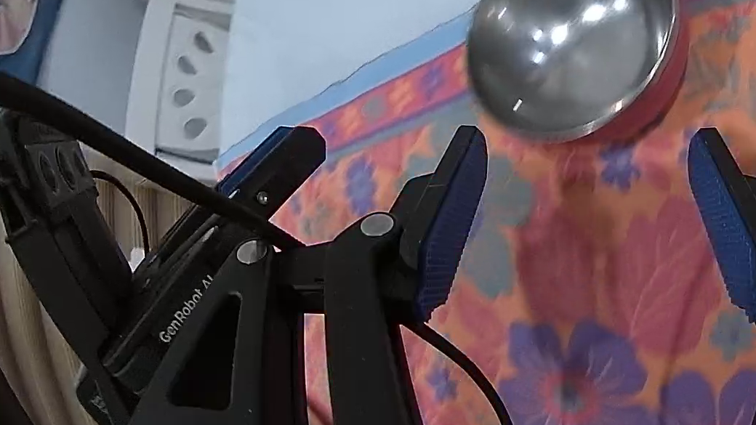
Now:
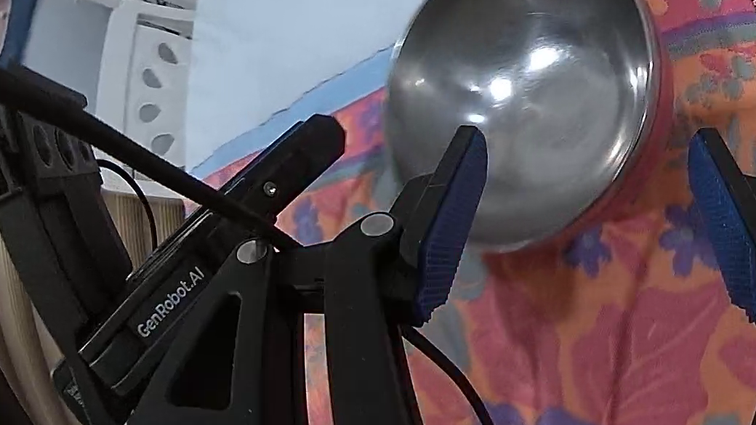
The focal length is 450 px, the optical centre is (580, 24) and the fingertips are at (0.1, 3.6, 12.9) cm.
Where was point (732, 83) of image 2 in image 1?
[732, 34]
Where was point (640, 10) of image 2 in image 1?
out of view
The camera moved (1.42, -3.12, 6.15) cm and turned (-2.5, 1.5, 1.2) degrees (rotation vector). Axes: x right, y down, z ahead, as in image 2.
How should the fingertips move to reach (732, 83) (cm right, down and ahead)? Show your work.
In image 1: (732, 34)
Lens distortion: small
Corrected for the turn = (732, 34) rotated by (2.5, -1.5, -1.2) degrees = (719, 11)
Shift in y = 11 − 83 = -72 px
Pixels from centre = 11 − 24 = -13 px
Depth = (focal length × move down − pixels from centre × move ahead) ÷ shift = (450 × (-3.12) − (-13) × 6.15) ÷ (-72) = (-1404 − (-79.95)) ÷ (-72) = -1324.05 ÷ (-72) = 18.4 cm
Right of the camera ≈ 6.5 cm
Down from the camera ≈ 2.5 cm
Offset = (right, down, depth) − fingertips = (6.5, 2.5, 18.4) − (0.1, 3.6, 12.9) = (6.4, -1.1, 5.5) cm
Between the fingers? no
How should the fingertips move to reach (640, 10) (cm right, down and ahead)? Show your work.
In image 1: out of view, so can't triangulate
Estimated depth ≈ 14.0 cm
Right of the camera = (x − centre x) × depth ÷ focal length = (640 − 580) × 14.0 ÷ 450 = 1.9 cm
Down from the camera = (y − centre y) × depth ÷ focal length = (10 − 24) × 14.0 ÷ 450 = -0.4 cm
Offset = (right, down, depth) − fingertips = (1.9, -0.4, 14.0) − (0.1, 3.6, 12.9) = (1.8, -4.0, 1.1) cm
Between the fingers? no
